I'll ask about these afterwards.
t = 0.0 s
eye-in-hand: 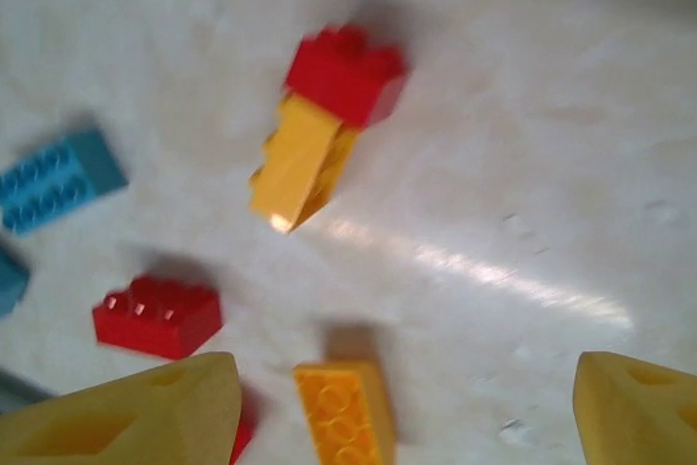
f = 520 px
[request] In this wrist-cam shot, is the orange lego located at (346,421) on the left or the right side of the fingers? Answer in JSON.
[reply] {"result": "left"}
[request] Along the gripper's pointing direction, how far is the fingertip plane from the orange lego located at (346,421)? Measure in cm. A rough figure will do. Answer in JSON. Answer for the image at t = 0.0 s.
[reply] {"result_cm": 9}
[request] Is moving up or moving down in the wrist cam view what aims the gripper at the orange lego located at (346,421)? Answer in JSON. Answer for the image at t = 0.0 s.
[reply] {"result": "down"}
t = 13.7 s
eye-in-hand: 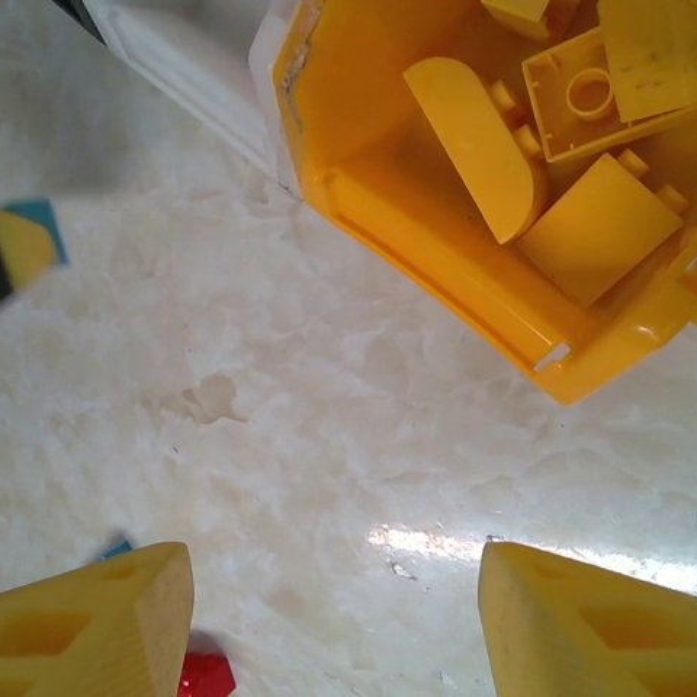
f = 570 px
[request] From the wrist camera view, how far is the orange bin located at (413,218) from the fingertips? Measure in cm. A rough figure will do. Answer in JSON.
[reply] {"result_cm": 12}
